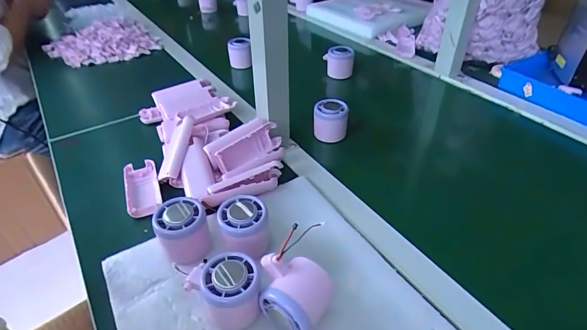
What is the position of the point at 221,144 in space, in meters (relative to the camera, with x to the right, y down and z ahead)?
(-0.103, -0.030, 0.522)

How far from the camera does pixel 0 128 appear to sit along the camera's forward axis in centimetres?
103.5

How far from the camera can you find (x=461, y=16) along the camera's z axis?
71.4 centimetres

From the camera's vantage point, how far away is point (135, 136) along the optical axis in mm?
721

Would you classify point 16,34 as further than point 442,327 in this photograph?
Yes

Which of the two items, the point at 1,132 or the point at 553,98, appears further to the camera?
the point at 1,132

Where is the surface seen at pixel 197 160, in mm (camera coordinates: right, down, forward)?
(-143, -7, 543)

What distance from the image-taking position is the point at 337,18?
46.27 inches

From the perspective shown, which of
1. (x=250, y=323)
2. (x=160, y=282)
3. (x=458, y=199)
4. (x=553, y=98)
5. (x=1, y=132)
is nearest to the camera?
(x=250, y=323)

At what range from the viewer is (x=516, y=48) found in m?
0.776

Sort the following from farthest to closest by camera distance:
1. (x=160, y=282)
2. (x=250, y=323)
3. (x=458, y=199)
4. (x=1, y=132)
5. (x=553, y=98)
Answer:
(x=1, y=132), (x=458, y=199), (x=553, y=98), (x=160, y=282), (x=250, y=323)

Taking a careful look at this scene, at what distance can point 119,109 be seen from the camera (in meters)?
0.972

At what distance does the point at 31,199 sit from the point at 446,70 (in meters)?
0.935

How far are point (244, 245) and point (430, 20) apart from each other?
71.3cm

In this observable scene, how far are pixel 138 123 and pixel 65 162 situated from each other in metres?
0.260

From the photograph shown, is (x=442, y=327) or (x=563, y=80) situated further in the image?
(x=563, y=80)

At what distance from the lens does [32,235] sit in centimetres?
83.0

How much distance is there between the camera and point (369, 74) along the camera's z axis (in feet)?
3.720

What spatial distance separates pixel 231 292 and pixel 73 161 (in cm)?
66.0

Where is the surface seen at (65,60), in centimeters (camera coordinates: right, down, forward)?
(-59.3, -27.2, 94.9)

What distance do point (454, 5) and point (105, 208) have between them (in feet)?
2.867

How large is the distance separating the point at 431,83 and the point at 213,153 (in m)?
0.575

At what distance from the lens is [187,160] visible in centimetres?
55.1
